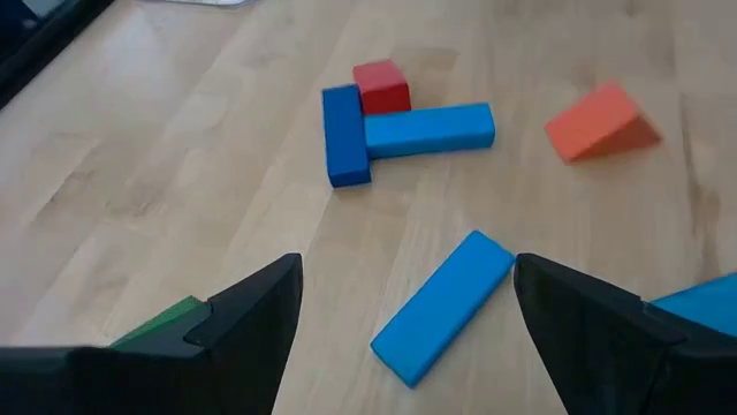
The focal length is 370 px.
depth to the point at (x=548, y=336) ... 8.9cm
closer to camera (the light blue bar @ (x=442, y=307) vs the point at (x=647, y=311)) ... the point at (x=647, y=311)
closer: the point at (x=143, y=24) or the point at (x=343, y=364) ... the point at (x=343, y=364)
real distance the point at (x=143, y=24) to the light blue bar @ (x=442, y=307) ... 37.1cm
